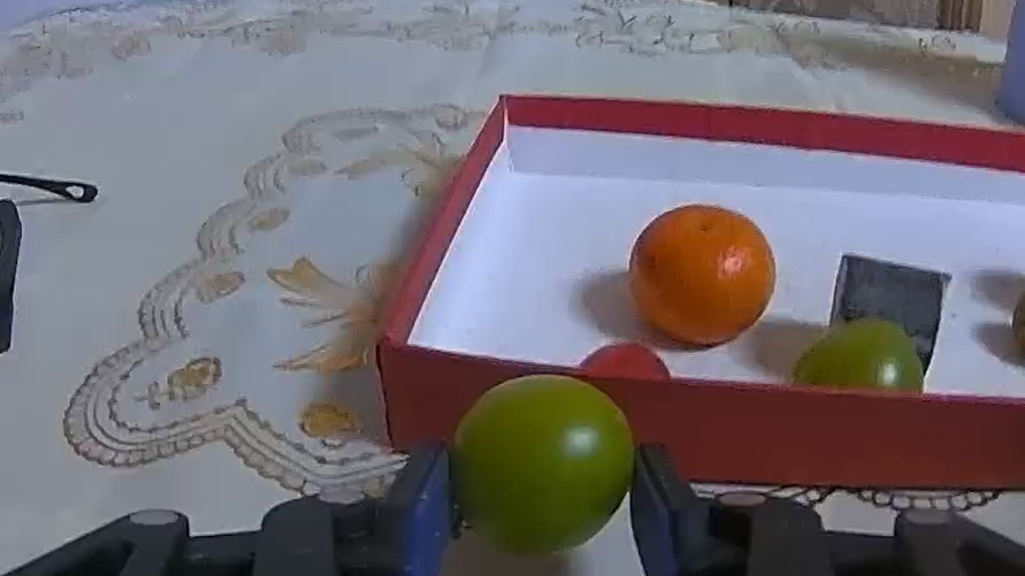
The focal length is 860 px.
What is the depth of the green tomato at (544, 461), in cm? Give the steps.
True size ≈ 3.0 cm
Opposite edges: (536, 375), (553, 553)
Size in the image = sqrt((553 - 536)^2 + (553 - 375)^2) = 179 px
Distance = focal length * true size / size in the image = 860 * 3.0 / 179 = 14.4 cm
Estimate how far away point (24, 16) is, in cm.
90.9
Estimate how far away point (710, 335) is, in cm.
24.8
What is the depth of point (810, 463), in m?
0.196
